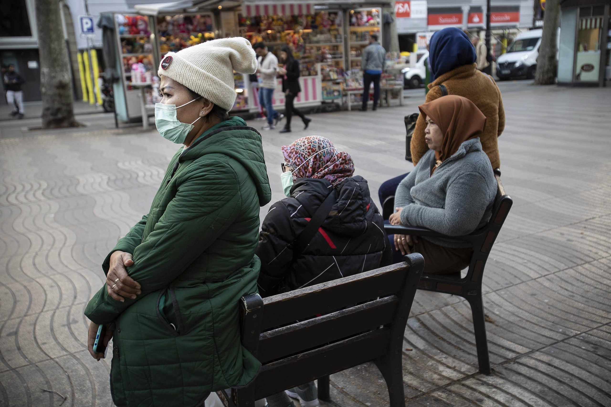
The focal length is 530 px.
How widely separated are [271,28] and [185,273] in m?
14.3

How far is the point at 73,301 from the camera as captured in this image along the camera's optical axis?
3.96 metres

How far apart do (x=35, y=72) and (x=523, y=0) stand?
1280 inches

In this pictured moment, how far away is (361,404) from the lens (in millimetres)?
2727

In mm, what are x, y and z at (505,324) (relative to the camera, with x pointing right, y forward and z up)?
(1290, 3416, -782)

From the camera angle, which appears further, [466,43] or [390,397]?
[466,43]

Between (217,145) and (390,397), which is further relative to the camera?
(390,397)

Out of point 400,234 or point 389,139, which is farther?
point 389,139

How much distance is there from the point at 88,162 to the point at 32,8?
22.7 metres

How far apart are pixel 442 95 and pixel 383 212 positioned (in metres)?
0.89

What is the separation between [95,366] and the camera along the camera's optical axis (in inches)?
123

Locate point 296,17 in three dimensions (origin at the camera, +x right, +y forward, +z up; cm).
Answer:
(-27, 1541, 543)

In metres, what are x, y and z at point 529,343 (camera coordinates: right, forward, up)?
(1.34, 3.18, -0.84)

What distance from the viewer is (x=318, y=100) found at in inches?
610

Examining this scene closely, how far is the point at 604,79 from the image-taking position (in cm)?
1830

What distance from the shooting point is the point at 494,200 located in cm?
285

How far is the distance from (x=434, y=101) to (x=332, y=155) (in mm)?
801

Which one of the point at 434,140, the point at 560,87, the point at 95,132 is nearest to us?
the point at 434,140

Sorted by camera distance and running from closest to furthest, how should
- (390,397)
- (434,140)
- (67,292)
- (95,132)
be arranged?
(390,397) → (434,140) → (67,292) → (95,132)

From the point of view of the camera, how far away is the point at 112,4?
83.7 ft

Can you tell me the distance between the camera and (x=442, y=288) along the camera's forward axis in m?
2.97

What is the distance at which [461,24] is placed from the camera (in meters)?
36.0

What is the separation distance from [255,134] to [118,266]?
0.70 meters
